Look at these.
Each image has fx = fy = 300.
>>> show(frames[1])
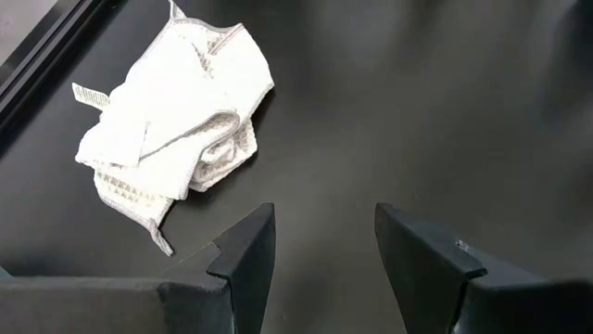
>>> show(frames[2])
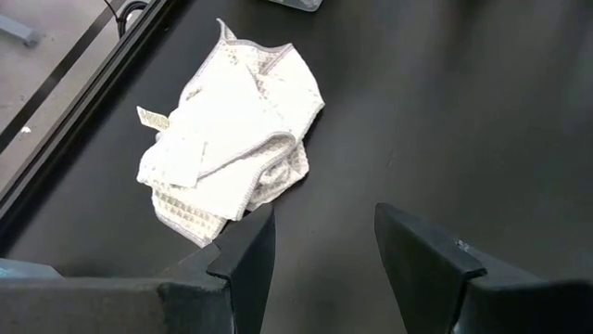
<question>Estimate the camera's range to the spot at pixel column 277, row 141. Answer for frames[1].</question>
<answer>Looks like 31.1 centimetres.</answer>
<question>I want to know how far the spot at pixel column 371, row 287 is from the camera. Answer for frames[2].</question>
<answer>I'd estimate 26.7 centimetres.</answer>
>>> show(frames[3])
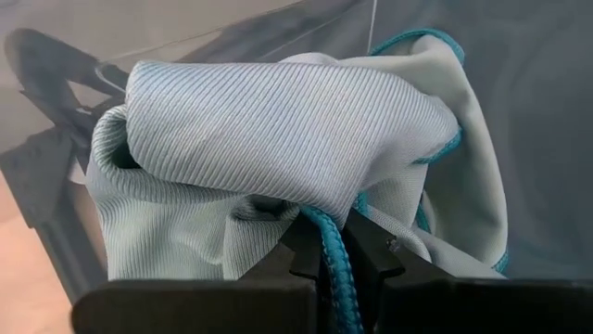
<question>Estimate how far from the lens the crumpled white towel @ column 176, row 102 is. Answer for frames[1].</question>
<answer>27.1 centimetres from the camera.</answer>
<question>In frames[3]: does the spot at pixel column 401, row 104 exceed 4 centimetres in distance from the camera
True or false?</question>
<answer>true</answer>
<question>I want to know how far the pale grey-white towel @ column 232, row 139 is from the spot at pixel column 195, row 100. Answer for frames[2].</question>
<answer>Somewhere around 5.3 centimetres.</answer>
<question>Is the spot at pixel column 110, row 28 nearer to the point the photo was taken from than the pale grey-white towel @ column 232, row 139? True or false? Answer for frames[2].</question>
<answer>false</answer>
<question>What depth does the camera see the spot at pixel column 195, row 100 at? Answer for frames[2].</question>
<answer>Depth: 28.2 centimetres.</answer>
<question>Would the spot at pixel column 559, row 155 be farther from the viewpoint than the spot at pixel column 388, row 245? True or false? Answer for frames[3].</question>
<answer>true</answer>
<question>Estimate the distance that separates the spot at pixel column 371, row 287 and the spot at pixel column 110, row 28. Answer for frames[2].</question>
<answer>179.0 centimetres</answer>
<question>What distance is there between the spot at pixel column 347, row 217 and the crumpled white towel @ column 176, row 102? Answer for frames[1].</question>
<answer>That's roughly 19.1 centimetres.</answer>
